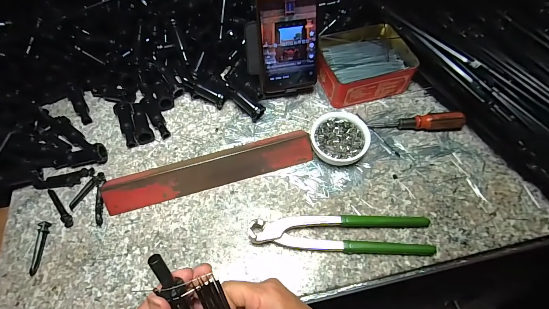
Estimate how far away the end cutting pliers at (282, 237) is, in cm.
32.0
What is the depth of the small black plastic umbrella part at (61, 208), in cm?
35.2
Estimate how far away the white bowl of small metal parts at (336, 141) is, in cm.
37.5
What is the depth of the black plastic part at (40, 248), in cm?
32.7
